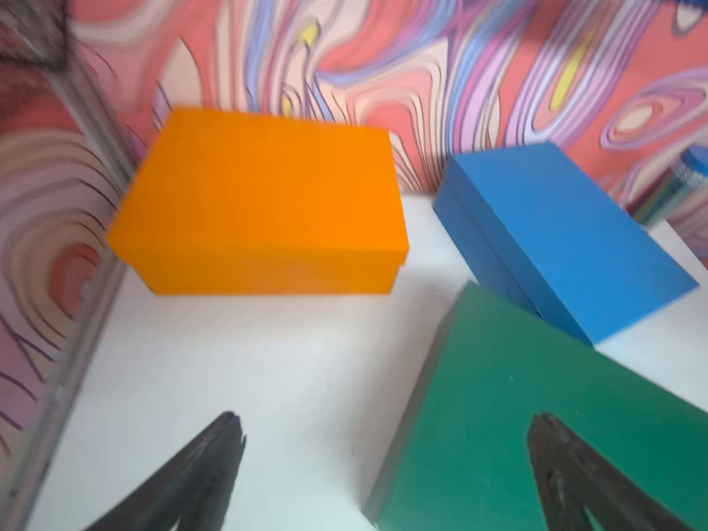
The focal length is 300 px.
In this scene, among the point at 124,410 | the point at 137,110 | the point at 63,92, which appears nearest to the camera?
the point at 124,410

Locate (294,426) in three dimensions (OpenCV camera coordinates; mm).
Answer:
(-69, 179, 363)

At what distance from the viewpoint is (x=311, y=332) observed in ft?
1.396

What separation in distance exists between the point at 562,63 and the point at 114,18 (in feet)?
2.121

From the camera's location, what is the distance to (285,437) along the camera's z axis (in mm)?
356

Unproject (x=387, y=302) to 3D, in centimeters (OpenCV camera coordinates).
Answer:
(5.5, 5.4, 46.3)

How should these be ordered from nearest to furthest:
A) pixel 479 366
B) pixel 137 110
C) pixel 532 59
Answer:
pixel 479 366
pixel 532 59
pixel 137 110

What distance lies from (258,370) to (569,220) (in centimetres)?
49.7

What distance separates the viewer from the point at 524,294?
16.08 inches

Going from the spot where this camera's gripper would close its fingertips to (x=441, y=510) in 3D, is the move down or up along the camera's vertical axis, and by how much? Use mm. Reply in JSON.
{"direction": "down", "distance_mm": 134}

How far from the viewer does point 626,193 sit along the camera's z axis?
67.6cm

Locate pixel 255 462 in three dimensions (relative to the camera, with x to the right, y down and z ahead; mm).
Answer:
(-106, 203, 343)

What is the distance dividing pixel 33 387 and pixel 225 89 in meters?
0.429

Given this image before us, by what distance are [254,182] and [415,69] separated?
0.299 meters

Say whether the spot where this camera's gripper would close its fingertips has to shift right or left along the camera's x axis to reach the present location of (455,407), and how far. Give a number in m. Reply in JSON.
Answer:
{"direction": "right", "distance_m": 0.088}

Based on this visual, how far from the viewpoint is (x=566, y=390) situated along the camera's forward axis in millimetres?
293

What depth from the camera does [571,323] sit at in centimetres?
34.8

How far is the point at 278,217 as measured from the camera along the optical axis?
373 mm

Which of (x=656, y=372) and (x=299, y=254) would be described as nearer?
(x=299, y=254)

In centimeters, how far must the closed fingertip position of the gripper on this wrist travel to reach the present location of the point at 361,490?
30.2

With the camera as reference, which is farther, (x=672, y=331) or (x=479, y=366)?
(x=672, y=331)

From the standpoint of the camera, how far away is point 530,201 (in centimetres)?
45.0

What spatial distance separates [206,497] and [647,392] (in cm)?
42.6

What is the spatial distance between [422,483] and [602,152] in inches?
27.80

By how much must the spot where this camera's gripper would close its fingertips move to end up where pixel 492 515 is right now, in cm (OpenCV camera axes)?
(10.4, 14.1, 13.8)

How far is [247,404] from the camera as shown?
37.2 centimetres

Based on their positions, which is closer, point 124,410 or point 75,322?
point 124,410
